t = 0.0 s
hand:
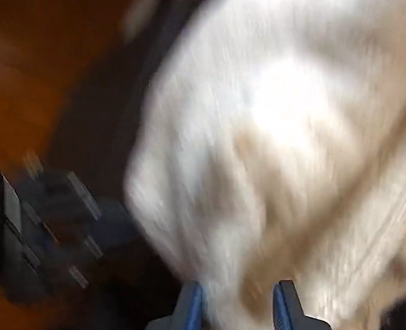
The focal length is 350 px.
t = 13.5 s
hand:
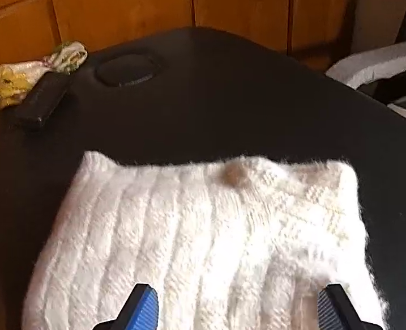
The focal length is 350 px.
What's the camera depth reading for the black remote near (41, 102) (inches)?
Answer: About 19.1 inches
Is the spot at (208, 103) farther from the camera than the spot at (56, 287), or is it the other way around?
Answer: The spot at (208, 103)
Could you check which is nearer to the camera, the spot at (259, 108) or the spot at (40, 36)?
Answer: The spot at (259, 108)
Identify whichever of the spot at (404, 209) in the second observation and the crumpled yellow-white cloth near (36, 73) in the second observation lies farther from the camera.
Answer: The crumpled yellow-white cloth near (36, 73) in the second observation
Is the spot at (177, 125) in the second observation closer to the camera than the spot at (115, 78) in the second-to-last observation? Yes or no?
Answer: Yes
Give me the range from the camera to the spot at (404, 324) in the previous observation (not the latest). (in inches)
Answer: About 5.2 inches
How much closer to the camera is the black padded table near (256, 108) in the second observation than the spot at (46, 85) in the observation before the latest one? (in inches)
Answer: 34.8 inches
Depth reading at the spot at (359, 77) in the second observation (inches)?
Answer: About 26.5 inches
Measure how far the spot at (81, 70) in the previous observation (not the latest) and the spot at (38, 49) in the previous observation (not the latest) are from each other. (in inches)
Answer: About 9.1 inches
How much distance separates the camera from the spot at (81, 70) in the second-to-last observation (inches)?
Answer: About 59.1 inches
